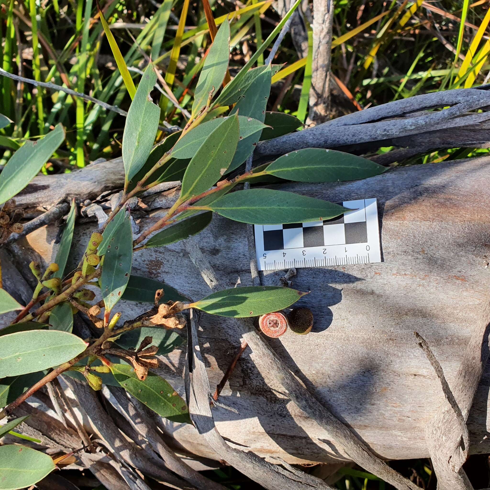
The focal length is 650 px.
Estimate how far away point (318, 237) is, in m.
0.33
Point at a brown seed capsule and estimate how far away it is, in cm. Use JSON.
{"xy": [273, 324], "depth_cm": 31.8}
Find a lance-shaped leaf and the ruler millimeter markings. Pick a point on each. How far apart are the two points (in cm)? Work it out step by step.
Lance-shaped leaf: pixel (273, 208), depth ≈ 29.1 cm
Ruler millimeter markings: pixel (322, 240), depth ≈ 32.8 cm
Offset across the image ≈ 3.0 cm
Depth offset = 32.8 - 29.1 = 3.7 cm
Straight-line distance = sqrt(offset across the image^2 + depth offset^2) = sqrt(3.0^2 + 3.7^2) = 4.8 cm
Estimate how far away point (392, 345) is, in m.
0.32
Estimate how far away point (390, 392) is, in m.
0.32
